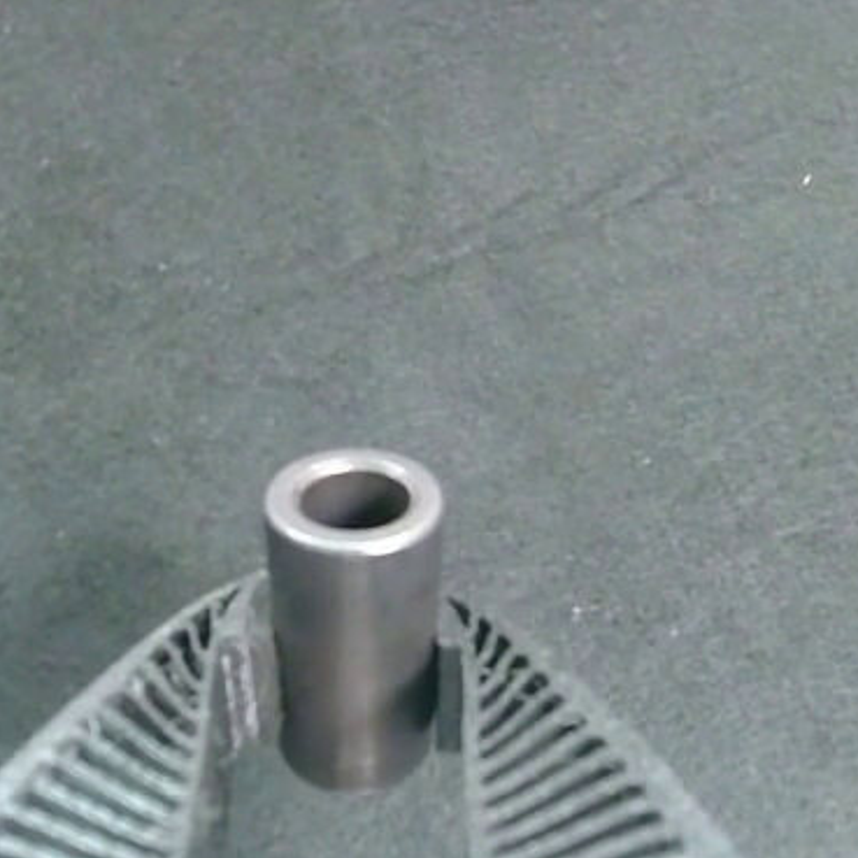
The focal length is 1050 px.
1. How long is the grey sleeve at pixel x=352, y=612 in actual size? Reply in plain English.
0.042 m.
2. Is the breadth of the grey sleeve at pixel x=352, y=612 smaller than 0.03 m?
Yes.
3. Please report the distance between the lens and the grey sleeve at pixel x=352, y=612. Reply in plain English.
It's roughly 0.114 m from the lens.
